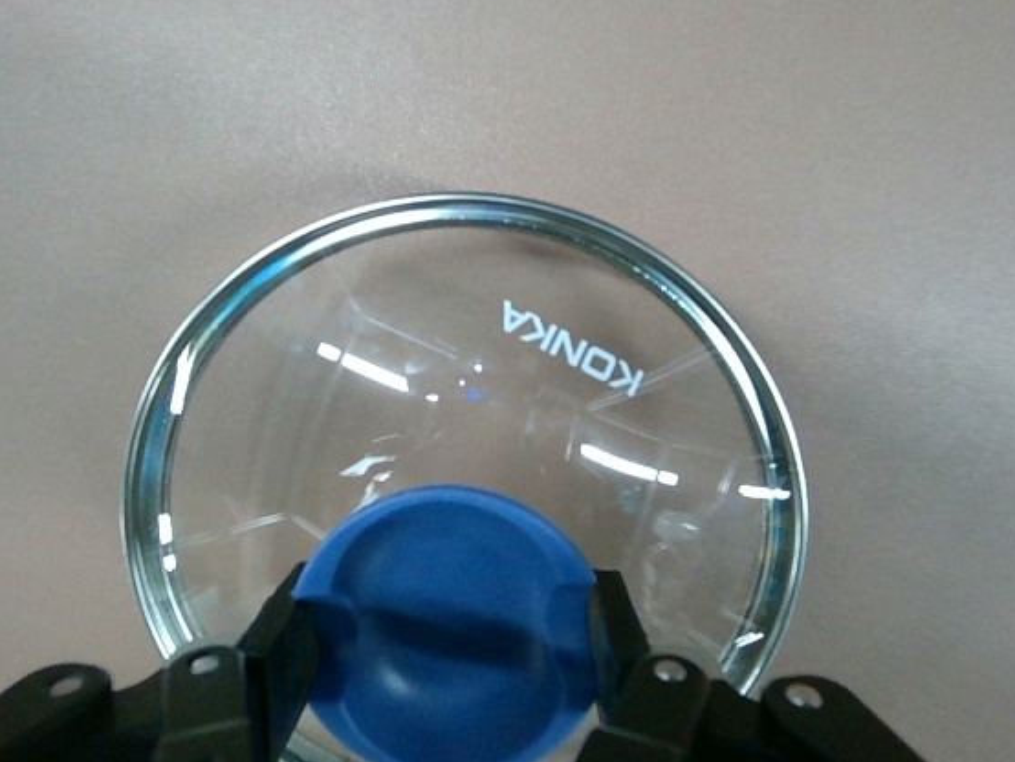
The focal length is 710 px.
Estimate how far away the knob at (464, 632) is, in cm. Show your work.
Actual size ≈ 5.1 cm
Endpoints: (318, 651), (591, 617)
Apparent size = √((591 - 318)² + (651 - 617)²) = 275 px
Distance from the camera = focal length × actual size / apparent size = 710 × 5.1 / 275 = 13.2 cm
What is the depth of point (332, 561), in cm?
13.0
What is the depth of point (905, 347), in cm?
22.1
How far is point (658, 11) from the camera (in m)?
0.21
